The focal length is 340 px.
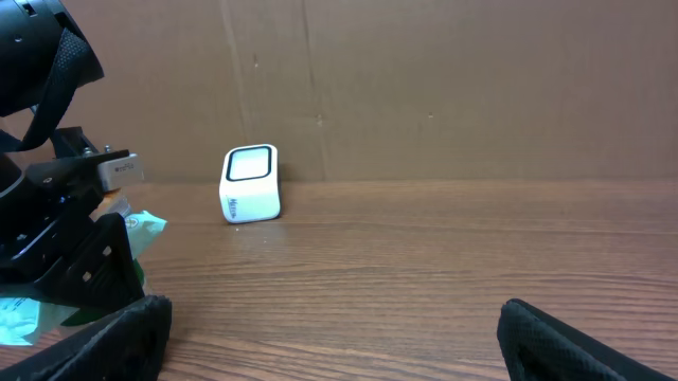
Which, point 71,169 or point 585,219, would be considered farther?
point 585,219

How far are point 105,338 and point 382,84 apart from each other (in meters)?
0.552

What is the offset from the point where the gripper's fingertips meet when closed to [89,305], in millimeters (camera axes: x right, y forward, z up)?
(-159, 125, -40)

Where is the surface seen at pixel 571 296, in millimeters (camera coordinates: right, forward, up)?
(232, 335, -106)

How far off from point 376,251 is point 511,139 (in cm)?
31.0

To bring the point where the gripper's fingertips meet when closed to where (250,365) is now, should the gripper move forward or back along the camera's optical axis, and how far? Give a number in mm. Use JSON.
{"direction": "forward", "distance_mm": 206}

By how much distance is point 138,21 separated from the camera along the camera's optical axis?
614 millimetres

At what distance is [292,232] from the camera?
50.0 cm

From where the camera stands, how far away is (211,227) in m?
0.543

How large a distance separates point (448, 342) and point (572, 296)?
0.141 metres

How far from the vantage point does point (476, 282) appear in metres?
0.368

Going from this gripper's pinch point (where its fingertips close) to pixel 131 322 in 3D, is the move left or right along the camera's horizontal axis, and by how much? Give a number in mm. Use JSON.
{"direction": "left", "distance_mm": 47}

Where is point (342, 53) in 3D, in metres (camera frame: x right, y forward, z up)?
(0.011, 0.561, 0.222)

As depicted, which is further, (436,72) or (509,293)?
(436,72)

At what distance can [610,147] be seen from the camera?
0.531 m

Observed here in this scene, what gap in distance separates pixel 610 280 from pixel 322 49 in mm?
494

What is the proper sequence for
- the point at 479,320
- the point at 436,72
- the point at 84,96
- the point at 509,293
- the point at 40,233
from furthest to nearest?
the point at 84,96, the point at 436,72, the point at 509,293, the point at 479,320, the point at 40,233

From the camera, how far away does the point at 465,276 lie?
0.377 m

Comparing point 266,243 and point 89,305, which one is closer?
point 89,305

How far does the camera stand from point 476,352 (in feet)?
0.948

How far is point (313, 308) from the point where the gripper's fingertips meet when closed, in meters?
0.277

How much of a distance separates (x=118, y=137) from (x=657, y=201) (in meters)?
0.966

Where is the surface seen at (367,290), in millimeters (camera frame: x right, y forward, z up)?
(34, 373, -110)

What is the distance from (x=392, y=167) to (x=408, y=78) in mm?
158

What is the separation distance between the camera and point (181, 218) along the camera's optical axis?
577mm

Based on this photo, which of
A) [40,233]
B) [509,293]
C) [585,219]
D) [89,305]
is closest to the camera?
[40,233]

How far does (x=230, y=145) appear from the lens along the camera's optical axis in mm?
682
